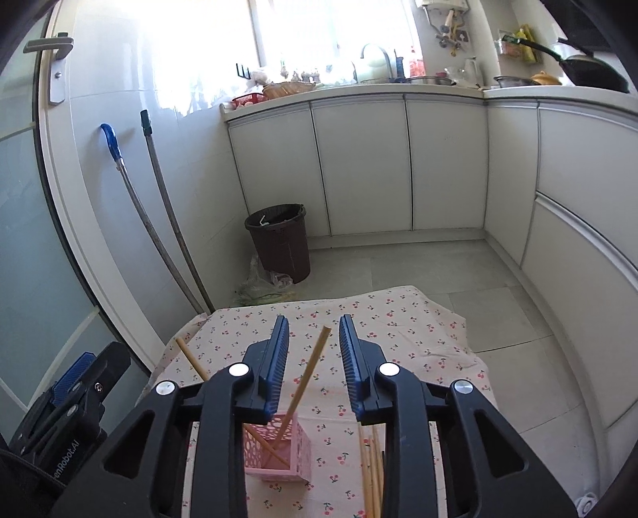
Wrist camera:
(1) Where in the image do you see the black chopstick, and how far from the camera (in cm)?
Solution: The camera can't see the black chopstick from here.
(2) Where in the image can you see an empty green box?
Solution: There isn't an empty green box in this view.
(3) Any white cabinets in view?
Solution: yes
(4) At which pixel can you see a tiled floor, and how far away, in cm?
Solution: (418, 263), 104.1 centimetres
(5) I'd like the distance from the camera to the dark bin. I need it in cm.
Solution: about 93.7 centimetres
